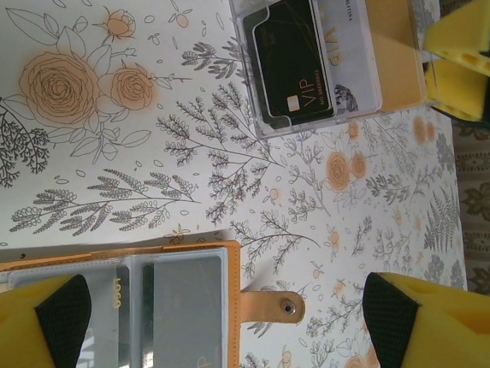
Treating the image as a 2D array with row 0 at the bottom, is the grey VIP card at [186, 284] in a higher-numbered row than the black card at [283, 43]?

no

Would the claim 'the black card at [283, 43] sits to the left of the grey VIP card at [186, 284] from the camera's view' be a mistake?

yes

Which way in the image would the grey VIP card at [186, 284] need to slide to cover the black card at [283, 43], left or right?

right

